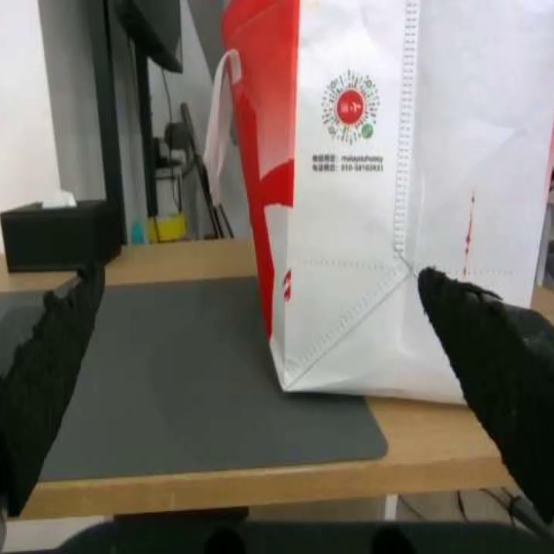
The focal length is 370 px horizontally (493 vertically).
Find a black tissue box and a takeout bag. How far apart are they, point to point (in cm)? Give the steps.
Black tissue box: at (56, 235), depth ~ 71.9 cm
Takeout bag: at (368, 231), depth ~ 30.9 cm
Difference in the image plane ~ 45.0 cm
Depth difference = 71.9 - 30.9 = 41.0 cm
Total distance = sqrt(difference in the image plane**2 + depth difference**2) = sqrt(45.0**2 + 41.0**2) = 60.9 cm
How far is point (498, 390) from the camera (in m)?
0.09
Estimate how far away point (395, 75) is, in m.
0.29
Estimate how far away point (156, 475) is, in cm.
28.4
